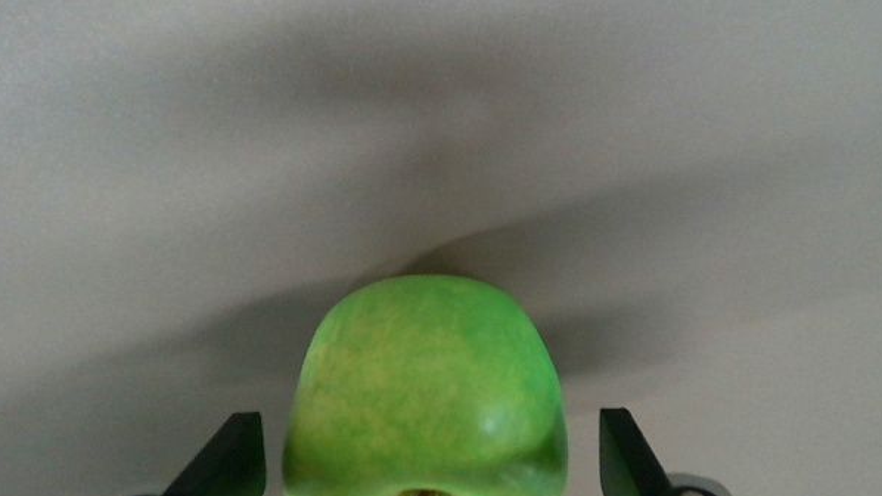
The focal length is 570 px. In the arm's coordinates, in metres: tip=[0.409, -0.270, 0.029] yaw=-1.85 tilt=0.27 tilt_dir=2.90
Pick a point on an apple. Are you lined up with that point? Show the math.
Apple: pixel (425, 455)
Where the gripper would land: (431, 421)
Gap right in the image ≈ 0.000 m
Gap up in the image ≈ 0.015 m (measured in the arm's xy plane; from this camera angle, the point appears below the landing spot)
Image right, in the arm's axes = (cos(yaw), sin(yaw)) = (cos(-1.85), sin(-1.85)) = (-0.276, -0.961)
Image up, in the arm's axes = (-sin(yaw), cos(yaw)) = (0.961, -0.276)
Move = gap right × image right + gap up × image up = 0.000 × (-0.276, -0.961) + 0.015 × (0.961, -0.276) = (0.014, -0.004) m
Target = tip + move = (0.409, -0.270) + (0.014, -0.004) = (0.423, -0.274) m
Distance to move = √(0.014² + (-0.004)²) = 0.015 m
Lined up (within 0.02 m)? 0.015 < 0.02, so yes
